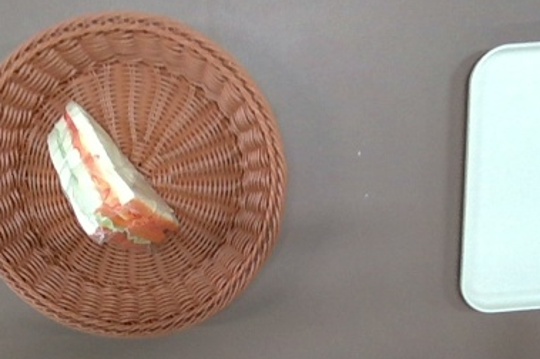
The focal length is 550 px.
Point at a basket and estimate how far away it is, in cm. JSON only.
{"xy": [26, 271], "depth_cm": 53.1}
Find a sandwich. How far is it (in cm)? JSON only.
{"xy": [106, 178], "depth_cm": 44.1}
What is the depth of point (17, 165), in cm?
53.3
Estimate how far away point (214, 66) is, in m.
0.47
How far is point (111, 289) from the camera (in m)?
0.56
